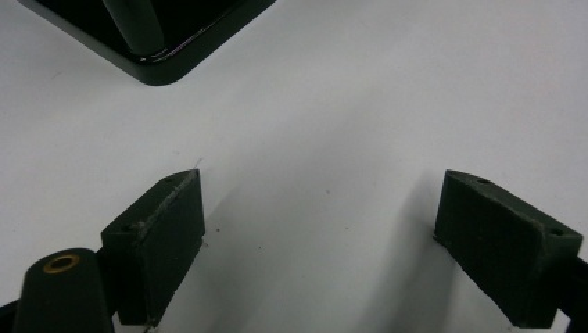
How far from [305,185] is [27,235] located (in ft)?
0.327

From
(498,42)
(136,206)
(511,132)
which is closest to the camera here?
(136,206)

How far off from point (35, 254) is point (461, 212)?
0.133 meters

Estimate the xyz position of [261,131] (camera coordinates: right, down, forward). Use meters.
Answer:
(-0.013, -0.014, 0.124)

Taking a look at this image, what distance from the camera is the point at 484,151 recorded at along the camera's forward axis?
119mm

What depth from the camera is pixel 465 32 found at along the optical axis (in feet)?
0.497

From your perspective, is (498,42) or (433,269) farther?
(498,42)

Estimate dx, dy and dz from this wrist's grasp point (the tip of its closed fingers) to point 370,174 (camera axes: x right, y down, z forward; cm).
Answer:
(1.9, -0.4, 0.2)

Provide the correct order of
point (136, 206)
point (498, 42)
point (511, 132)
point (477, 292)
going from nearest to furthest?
point (136, 206), point (477, 292), point (511, 132), point (498, 42)

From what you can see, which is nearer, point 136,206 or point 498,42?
point 136,206

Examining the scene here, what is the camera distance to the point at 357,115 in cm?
12.7

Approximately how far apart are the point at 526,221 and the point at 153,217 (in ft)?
0.248

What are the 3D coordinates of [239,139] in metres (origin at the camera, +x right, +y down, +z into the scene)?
(-0.022, -0.011, 0.122)

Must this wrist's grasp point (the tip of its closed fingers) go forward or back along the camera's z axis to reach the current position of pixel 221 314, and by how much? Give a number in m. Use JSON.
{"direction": "back", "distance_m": 0.020}

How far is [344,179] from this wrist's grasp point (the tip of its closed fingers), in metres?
0.009

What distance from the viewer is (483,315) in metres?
0.092

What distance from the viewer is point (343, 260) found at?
10.0 cm

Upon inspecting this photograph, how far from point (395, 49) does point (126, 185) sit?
0.440 ft

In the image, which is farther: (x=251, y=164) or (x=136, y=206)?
(x=251, y=164)

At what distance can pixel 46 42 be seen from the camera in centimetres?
14.8

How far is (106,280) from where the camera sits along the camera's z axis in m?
0.059

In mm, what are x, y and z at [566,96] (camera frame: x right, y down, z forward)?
(122, -31, 132)

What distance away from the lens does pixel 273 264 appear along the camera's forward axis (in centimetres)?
10.0

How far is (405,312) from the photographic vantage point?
9.3 cm

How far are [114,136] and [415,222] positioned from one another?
122mm

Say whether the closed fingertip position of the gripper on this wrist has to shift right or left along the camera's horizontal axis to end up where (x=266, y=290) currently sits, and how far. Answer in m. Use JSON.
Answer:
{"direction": "left", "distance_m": 0.019}

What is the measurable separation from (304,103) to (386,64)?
0.046 m
